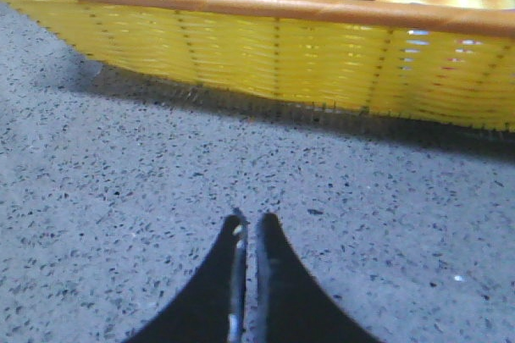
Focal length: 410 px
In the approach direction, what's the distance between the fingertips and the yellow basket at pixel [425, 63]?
7.4 cm
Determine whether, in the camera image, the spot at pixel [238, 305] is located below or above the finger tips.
below
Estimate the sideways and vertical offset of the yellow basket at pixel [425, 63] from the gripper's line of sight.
right: 7.5 cm, then up: 3.6 cm
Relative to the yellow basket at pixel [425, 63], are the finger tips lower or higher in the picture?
lower
